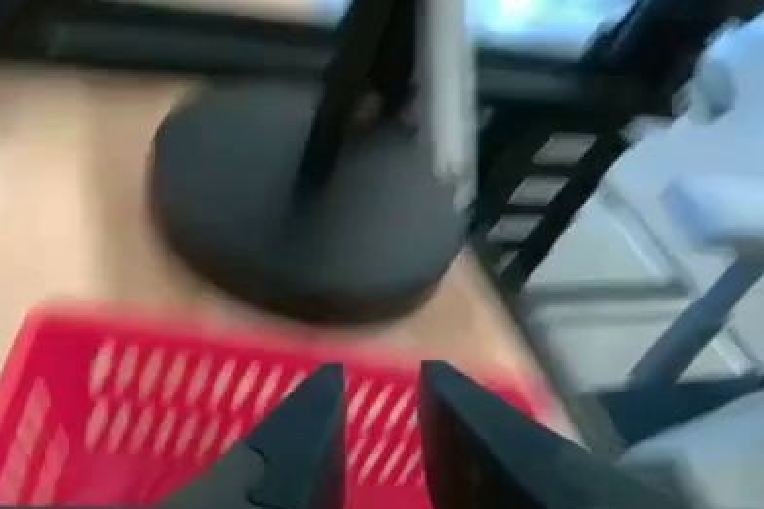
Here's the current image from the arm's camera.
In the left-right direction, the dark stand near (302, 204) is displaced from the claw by 24 mm left.
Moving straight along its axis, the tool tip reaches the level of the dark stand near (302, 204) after 180 mm.
